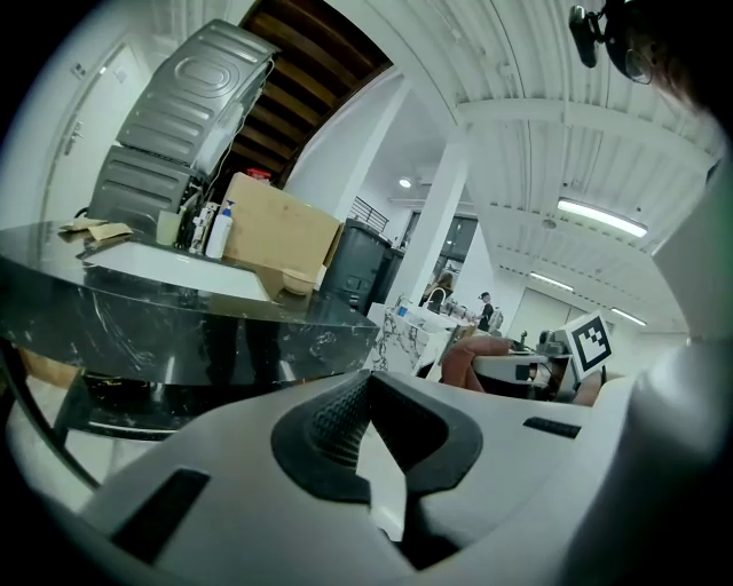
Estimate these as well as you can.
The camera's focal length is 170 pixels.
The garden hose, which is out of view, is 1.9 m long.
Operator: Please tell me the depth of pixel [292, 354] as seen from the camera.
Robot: ~1.1 feet
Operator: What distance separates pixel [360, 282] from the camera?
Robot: ~5.0 feet
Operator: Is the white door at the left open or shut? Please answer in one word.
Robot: Shut
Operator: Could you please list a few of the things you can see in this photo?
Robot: Cardboard box, pump bottle, bowl, bin, pillar
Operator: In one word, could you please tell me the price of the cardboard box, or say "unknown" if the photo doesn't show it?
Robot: Unknown
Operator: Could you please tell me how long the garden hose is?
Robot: 1.9 m long
